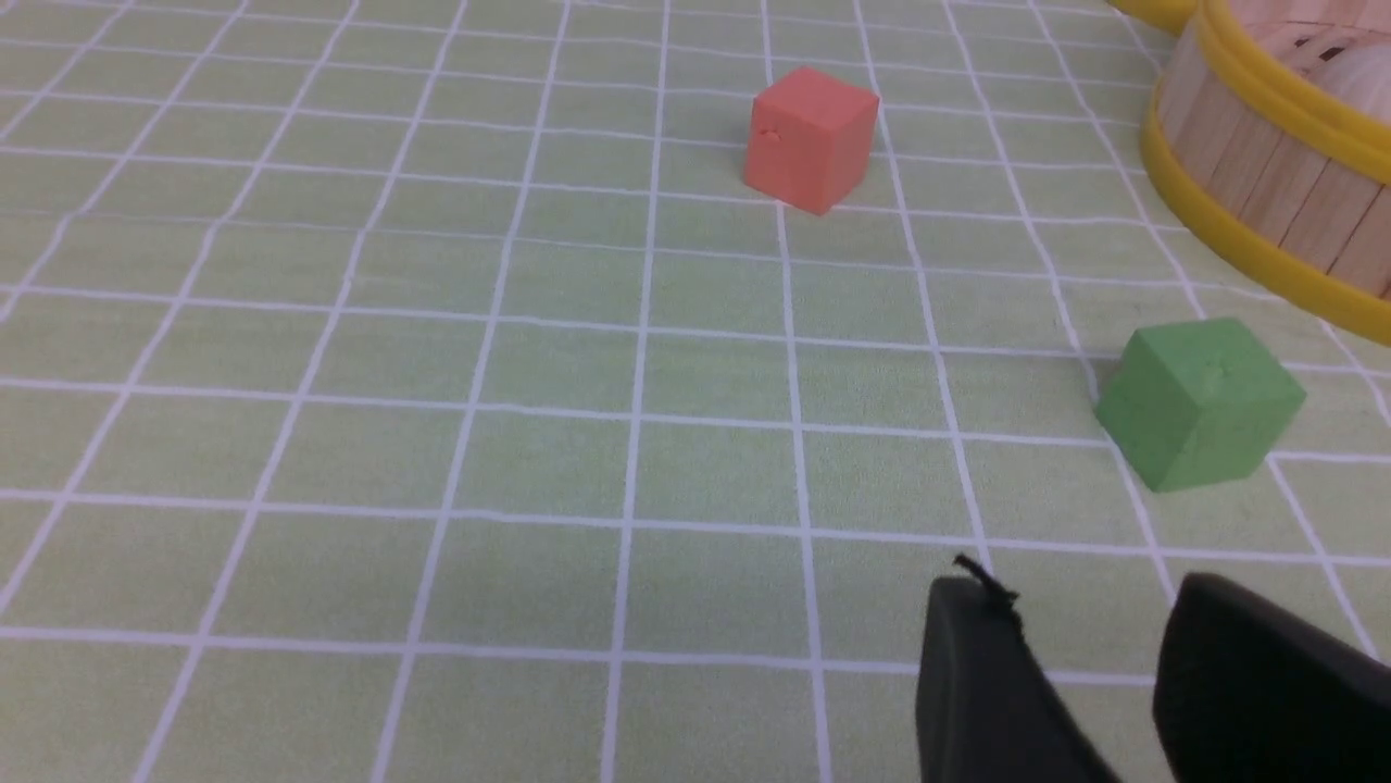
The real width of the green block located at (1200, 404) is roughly 0.05 meters.
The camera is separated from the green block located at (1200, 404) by 0.26 meters.
